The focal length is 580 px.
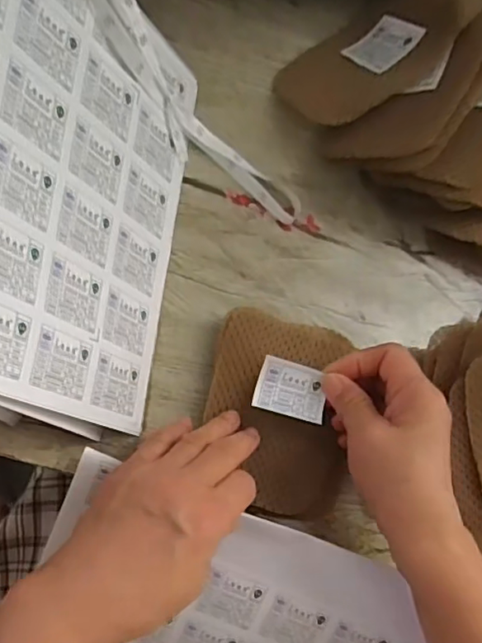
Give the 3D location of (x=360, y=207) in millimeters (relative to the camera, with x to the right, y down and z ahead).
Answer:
(86, -77, 460)

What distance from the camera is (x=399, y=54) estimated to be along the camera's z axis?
0.452 metres

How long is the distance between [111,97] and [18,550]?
29.5cm

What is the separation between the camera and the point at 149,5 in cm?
46.0

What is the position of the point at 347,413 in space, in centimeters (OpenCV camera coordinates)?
(6.4, 5.8, 34.8)

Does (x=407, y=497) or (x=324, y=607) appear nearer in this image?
(x=407, y=497)

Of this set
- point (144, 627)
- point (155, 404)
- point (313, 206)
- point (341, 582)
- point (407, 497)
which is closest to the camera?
point (144, 627)

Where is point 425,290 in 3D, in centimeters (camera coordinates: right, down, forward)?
(13.5, -1.7, 45.2)

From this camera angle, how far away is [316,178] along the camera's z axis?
0.455 m

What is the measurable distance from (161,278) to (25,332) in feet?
0.408

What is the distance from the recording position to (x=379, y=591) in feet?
1.137

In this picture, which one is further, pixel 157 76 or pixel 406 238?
pixel 406 238

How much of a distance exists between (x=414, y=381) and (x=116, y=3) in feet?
0.906

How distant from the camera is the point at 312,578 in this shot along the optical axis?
343 millimetres

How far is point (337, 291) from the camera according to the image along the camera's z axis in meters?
0.436

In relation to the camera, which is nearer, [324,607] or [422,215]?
[324,607]

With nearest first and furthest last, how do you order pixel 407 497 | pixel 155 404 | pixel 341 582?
1. pixel 407 497
2. pixel 341 582
3. pixel 155 404

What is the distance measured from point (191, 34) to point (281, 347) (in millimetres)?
238

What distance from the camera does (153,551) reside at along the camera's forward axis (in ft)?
0.854

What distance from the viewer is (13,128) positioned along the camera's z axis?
0.308 m

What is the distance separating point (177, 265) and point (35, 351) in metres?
0.138

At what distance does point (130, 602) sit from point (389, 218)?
335 millimetres

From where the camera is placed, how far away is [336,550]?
0.343 meters
